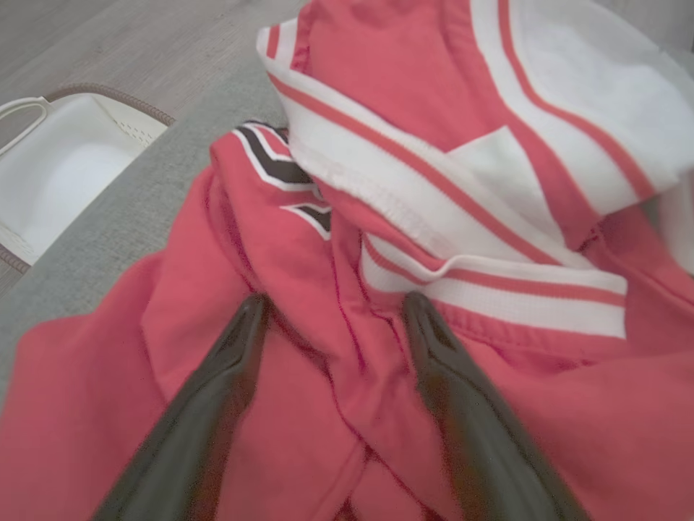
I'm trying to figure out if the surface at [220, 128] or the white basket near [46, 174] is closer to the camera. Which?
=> The surface at [220, 128] sits closer.
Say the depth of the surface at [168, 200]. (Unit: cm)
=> Close to 14.8cm.
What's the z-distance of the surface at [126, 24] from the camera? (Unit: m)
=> Its depth is about 0.787m.
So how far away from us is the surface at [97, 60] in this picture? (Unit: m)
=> Looks like 0.731m.
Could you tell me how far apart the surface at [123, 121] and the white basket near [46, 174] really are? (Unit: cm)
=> My estimate is 13.1cm.
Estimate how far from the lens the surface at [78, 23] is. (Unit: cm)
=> 77.8cm from the camera.
